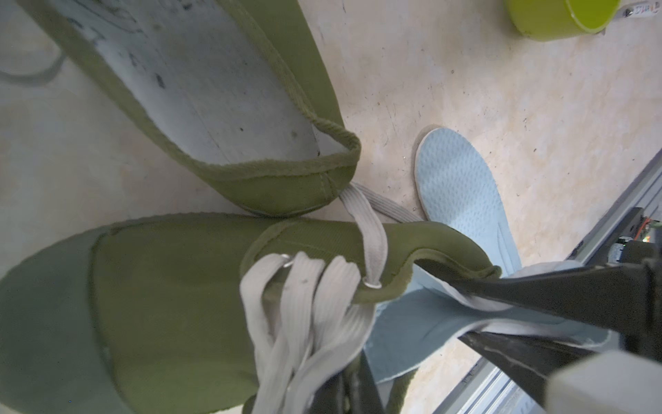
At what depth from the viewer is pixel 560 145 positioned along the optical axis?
0.278m

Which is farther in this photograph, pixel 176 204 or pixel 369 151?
pixel 369 151

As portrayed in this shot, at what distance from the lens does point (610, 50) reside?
0.971 feet

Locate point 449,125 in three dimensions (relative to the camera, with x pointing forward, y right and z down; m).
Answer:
(0.204, 0.099, -0.075)

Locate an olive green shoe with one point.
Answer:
(161, 304)

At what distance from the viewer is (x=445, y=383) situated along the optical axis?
0.248 meters

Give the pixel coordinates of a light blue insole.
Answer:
[411, 329]

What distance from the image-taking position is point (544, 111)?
10.12 inches

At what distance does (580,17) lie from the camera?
20.3cm

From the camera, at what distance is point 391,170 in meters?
0.185

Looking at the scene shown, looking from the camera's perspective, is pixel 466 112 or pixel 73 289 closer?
pixel 73 289

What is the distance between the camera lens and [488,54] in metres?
0.211

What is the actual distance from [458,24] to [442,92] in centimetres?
5.3

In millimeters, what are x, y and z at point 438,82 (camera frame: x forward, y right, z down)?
(193, 85, -104)

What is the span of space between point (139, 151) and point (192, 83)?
0.143 feet

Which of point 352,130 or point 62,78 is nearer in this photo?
point 62,78

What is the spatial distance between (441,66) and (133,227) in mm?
235

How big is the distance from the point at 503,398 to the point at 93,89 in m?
0.465

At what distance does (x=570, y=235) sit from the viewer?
31.7cm
